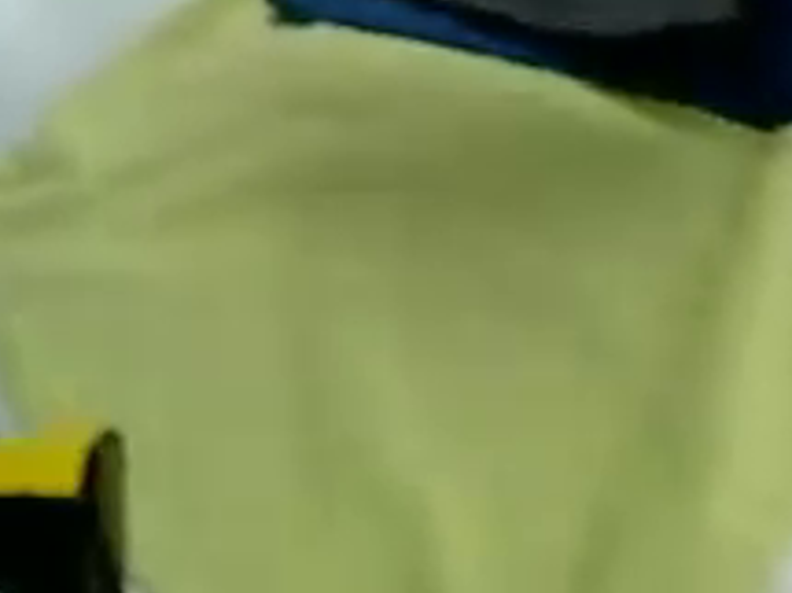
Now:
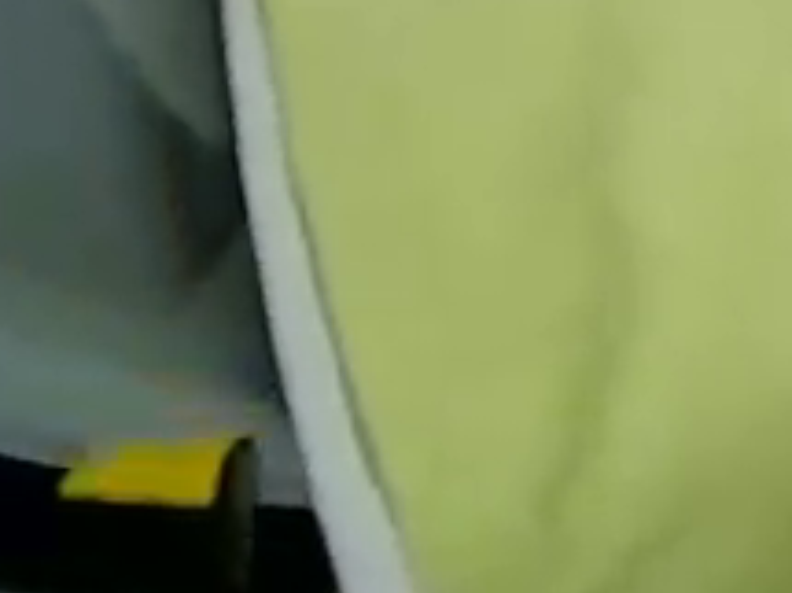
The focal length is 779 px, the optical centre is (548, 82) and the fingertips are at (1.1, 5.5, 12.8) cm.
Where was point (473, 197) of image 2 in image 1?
[269, 521]
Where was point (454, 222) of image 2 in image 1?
[266, 547]
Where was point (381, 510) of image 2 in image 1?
out of view
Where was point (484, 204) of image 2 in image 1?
[280, 523]
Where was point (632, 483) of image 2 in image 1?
out of view
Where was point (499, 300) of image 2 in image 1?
[328, 590]
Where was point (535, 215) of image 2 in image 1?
[323, 512]
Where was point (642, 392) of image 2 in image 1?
out of view
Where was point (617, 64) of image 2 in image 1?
[325, 363]
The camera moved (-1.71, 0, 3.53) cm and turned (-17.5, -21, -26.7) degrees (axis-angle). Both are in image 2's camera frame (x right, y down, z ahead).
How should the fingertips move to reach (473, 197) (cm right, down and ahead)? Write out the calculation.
Match in image 1: (269, 521)
Lens distortion: too large to triangulate
Depth: about 17.2 cm
Right of the camera = (x - centre x) * depth / focal length = (473 - 548) * 17.2 / 779 = -1.7 cm
Down from the camera = (y - centre y) * depth / focal length = (197 - 82) * 17.2 / 779 = 2.5 cm
Offset = (right, down, depth) - fingertips = (-1.7, 2.5, 17.2) - (1.1, 5.5, 12.8) = (-2.8, -3.0, 4.4) cm
Between the fingers? no
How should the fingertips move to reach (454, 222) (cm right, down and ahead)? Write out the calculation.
Match in image 1: (266, 547)
Lens distortion: too large to triangulate
Depth: about 16.9 cm
Right of the camera = (x - centre x) * depth / focal length = (454 - 548) * 16.9 / 779 = -2.0 cm
Down from the camera = (y - centre y) * depth / focal length = (222 - 82) * 16.9 / 779 = 3.0 cm
Offset = (right, down, depth) - fingertips = (-2.0, 3.0, 16.9) - (1.1, 5.5, 12.8) = (-3.1, -2.5, 4.1) cm
Between the fingers? no
